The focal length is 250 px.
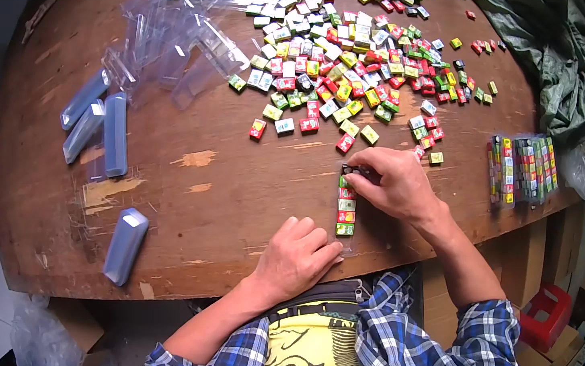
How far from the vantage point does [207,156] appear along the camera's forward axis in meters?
0.348

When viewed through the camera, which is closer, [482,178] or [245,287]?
[245,287]

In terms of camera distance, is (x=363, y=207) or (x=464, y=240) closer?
(x=464, y=240)

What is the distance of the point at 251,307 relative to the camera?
0.982 ft

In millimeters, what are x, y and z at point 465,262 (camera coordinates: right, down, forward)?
(226, 99, 255)

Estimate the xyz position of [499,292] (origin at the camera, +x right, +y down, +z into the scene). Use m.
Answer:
(0.297, 0.147, 0.235)

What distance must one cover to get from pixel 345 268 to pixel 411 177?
0.580ft

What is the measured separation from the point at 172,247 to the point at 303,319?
0.746 feet

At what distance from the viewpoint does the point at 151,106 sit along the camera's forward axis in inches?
13.50

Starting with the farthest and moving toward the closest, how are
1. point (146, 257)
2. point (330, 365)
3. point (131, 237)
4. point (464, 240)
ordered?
point (146, 257) → point (131, 237) → point (464, 240) → point (330, 365)

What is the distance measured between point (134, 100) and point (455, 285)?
1.876 ft

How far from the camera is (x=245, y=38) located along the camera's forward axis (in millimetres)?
345

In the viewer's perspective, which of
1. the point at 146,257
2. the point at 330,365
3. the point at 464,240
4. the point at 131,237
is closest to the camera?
the point at 330,365

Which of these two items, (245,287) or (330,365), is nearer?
(330,365)

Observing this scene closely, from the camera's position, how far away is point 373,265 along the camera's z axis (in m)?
0.363

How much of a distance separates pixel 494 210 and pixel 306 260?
39.3cm

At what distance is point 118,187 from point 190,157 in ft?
0.477

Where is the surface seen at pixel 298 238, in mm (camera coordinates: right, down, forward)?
(7, 70, 310)

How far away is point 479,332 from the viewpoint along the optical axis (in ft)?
0.658

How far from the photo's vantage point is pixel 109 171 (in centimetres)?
32.9

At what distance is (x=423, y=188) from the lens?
27.2 cm

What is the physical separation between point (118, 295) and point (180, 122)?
1.103 ft

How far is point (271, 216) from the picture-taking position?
355 mm
